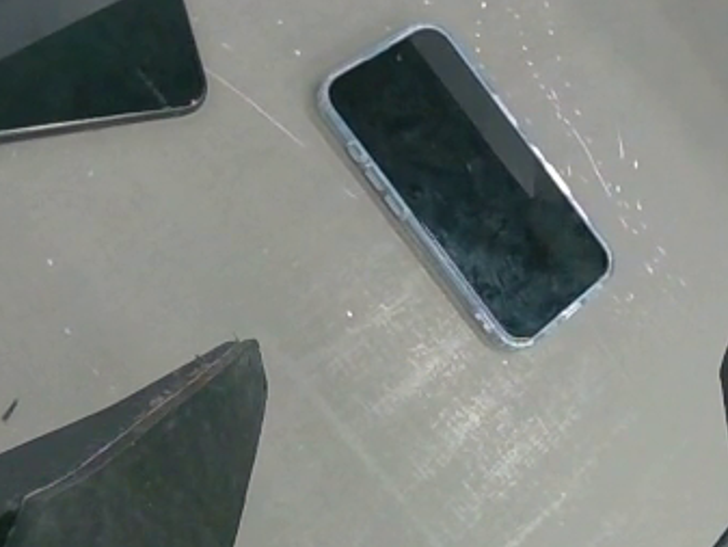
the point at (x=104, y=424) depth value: 11cm.
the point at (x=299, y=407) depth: 35cm.
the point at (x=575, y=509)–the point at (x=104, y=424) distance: 30cm.
